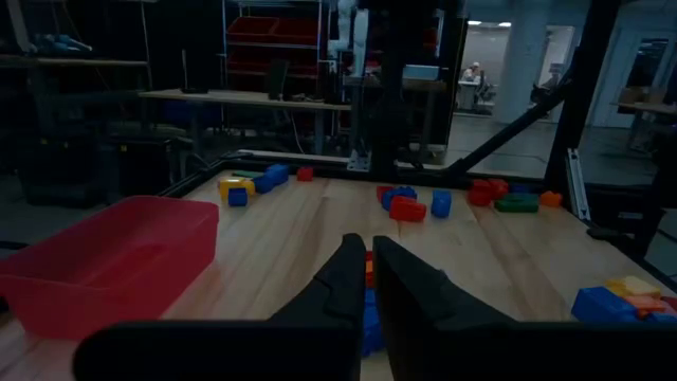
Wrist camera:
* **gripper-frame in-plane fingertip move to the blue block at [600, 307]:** right: 24.9 cm / down: 16.8 cm
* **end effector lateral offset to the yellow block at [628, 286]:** right: 30.8 cm
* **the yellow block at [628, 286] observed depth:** 37.5 cm
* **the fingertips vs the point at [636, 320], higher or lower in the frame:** higher
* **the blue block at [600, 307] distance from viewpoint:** 34.0 cm
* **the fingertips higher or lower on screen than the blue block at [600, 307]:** higher
